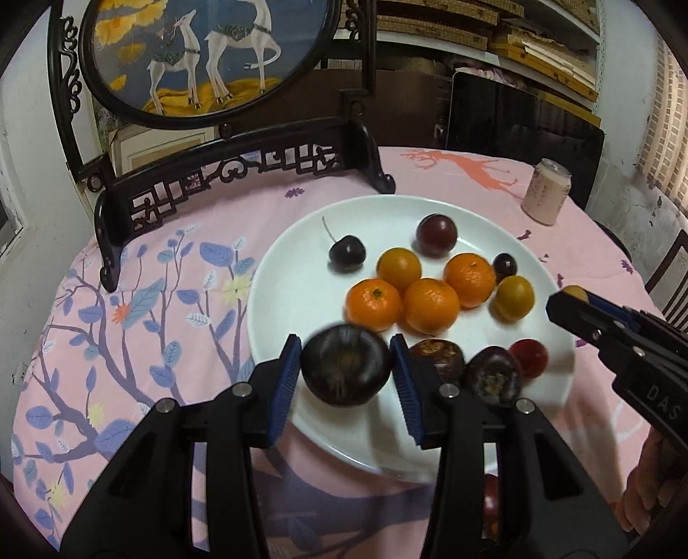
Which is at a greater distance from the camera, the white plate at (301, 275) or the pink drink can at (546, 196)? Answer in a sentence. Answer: Ranking the white plate at (301, 275) and the pink drink can at (546, 196) by depth, the farther comes out as the pink drink can.
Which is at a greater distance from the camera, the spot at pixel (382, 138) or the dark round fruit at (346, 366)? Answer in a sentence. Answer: Ranking the spot at pixel (382, 138) and the dark round fruit at (346, 366) by depth, the farther comes out as the spot at pixel (382, 138).
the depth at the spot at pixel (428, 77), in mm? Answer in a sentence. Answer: The range from the camera to the spot at pixel (428, 77) is 785 millimetres.
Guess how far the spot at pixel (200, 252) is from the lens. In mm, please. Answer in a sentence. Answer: In this image, the depth of the spot at pixel (200, 252) is roughly 249 millimetres.
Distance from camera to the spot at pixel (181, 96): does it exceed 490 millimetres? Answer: No
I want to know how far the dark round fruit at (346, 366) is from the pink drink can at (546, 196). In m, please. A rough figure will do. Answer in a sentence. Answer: The 3D distance between the dark round fruit at (346, 366) and the pink drink can at (546, 196) comes to 0.38 metres.
